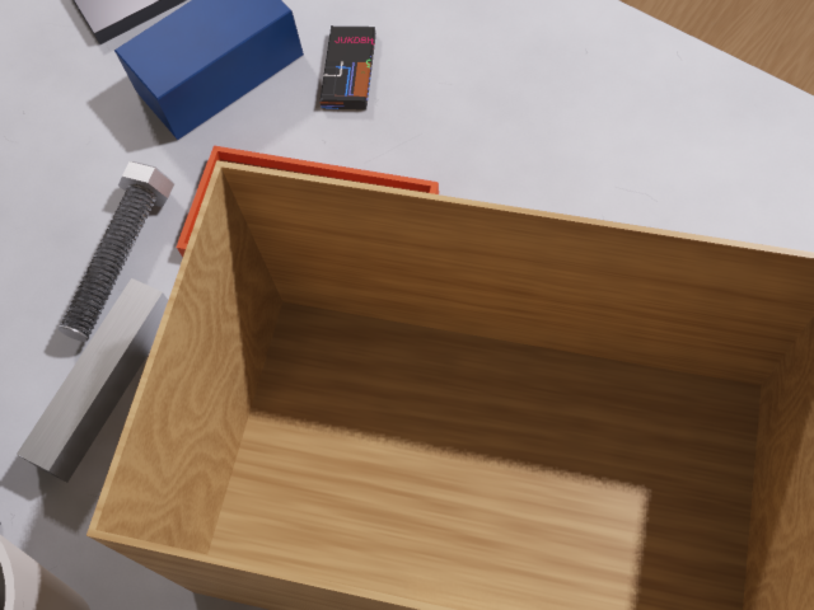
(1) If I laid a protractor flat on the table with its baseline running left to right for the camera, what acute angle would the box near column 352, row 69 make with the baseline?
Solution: 85 deg
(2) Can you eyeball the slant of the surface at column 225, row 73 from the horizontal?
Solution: 90 deg
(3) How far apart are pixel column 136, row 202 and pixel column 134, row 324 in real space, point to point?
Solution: 69 millimeters
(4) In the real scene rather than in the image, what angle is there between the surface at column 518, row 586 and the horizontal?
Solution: 0 deg
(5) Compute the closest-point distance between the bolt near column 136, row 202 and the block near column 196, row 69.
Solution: 30 millimeters
